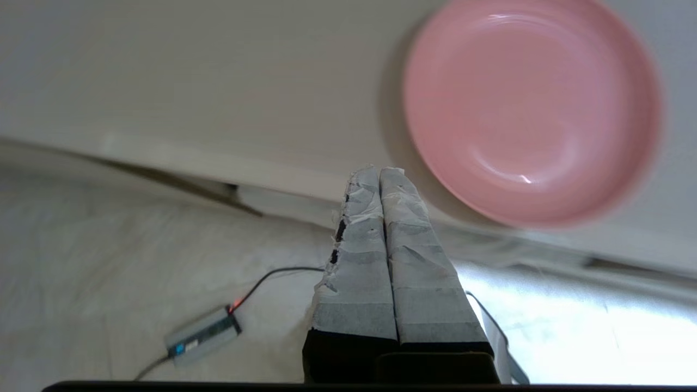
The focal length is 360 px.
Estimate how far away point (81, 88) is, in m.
0.282
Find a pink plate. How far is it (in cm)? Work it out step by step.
Position in the image: (533, 99)
Opposite edges: (406, 113), (660, 113)
Apparent size = 660 - 406 = 254 px
True size ≈ 19.0 cm
Depth = focal length · true size / apparent size = 360 · 19.0 / 254 = 26.9 cm
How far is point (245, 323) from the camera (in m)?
1.118
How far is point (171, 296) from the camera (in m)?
1.123
